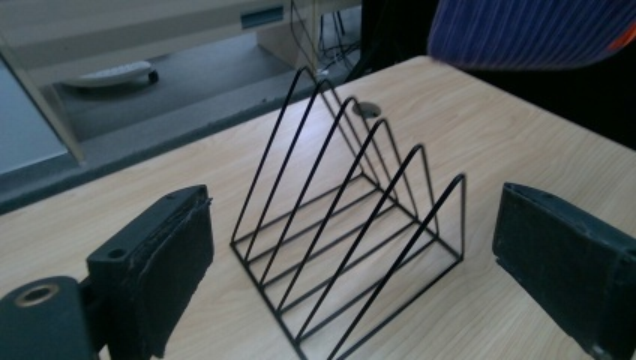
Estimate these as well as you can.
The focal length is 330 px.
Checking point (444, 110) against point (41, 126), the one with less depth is point (444, 110).
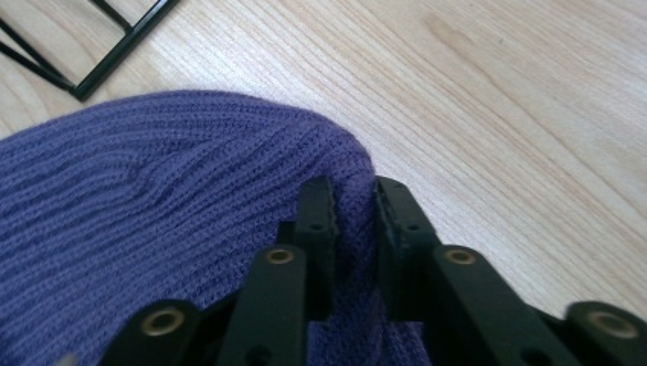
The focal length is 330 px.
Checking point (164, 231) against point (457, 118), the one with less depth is point (164, 231).
